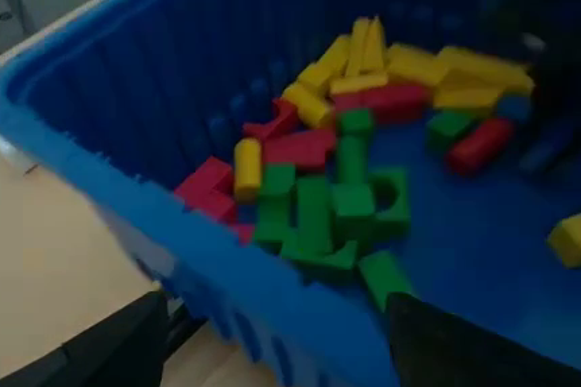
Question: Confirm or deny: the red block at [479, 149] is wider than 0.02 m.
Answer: Yes

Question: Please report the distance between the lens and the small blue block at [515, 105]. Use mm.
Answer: Roughly 417 mm

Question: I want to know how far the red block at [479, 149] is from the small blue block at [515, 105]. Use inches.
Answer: Roughly 2.5 in

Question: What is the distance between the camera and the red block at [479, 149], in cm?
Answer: Roughly 40.3 cm

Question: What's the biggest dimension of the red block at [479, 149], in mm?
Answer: Roughly 69 mm

